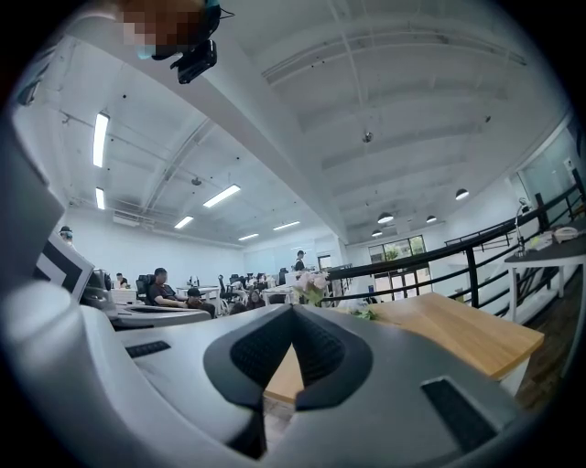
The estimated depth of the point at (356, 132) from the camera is 2.48m.
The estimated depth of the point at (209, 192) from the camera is 3.82m.
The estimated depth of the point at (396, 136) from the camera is 2.51m.
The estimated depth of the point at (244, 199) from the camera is 4.61m.
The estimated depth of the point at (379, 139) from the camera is 2.63m.
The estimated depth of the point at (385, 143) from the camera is 2.75m.
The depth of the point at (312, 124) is 2.22m.
